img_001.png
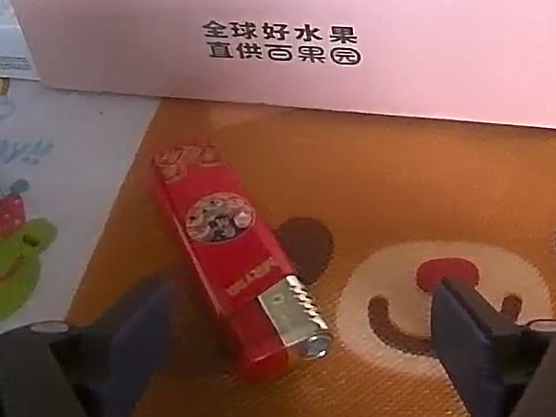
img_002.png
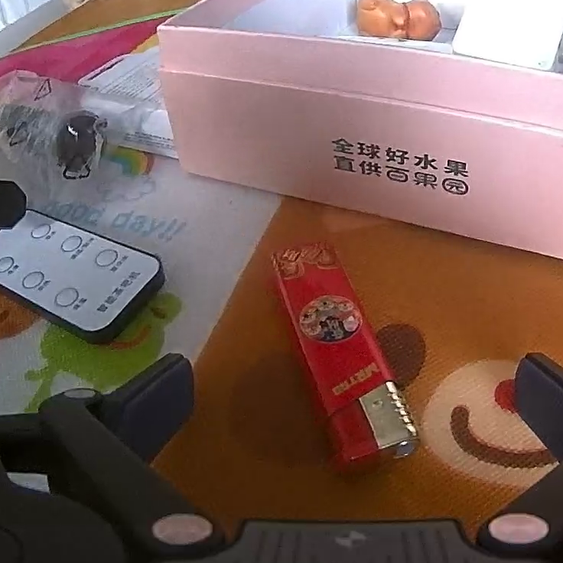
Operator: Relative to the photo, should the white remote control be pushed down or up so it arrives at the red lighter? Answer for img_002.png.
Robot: Down
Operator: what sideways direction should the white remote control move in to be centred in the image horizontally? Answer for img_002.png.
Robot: Right
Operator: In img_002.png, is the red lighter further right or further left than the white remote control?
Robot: Right
